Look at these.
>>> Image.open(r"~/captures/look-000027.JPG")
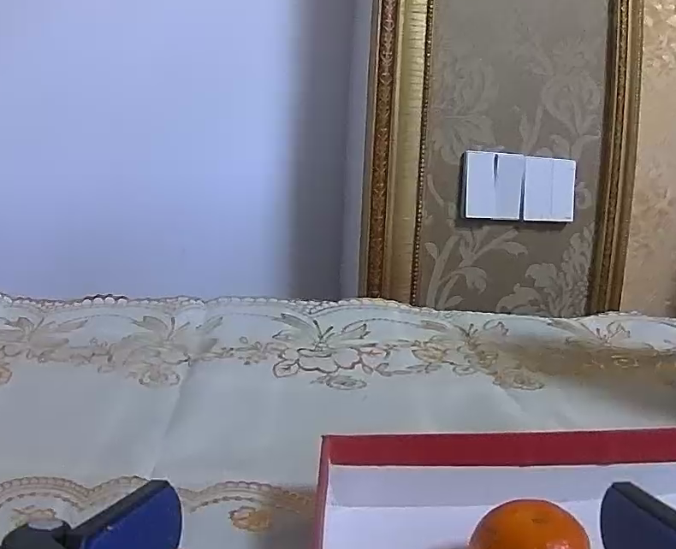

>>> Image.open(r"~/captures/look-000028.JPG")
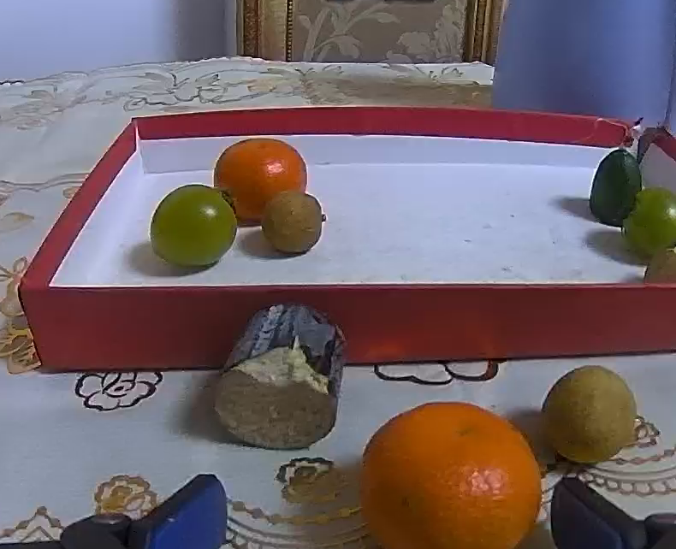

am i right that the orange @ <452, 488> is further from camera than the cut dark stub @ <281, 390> No.
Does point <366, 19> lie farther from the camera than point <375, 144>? Yes.
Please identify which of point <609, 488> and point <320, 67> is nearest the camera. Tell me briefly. Point <609, 488> is closer to the camera.
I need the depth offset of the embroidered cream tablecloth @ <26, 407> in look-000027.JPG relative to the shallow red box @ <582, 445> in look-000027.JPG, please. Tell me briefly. I'd say 7.9 centimeters.
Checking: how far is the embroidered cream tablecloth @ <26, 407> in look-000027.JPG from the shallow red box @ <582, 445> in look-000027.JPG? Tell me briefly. It comes to 31.7 centimeters.
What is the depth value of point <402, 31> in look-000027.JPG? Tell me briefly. Roughly 75.9 centimeters.
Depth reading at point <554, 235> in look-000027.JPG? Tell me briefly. 88.3 centimeters.
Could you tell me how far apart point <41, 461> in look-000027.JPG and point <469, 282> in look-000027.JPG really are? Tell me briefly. roughly 67.2 centimeters
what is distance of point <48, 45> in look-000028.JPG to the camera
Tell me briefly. Roughly 84.3 centimeters.
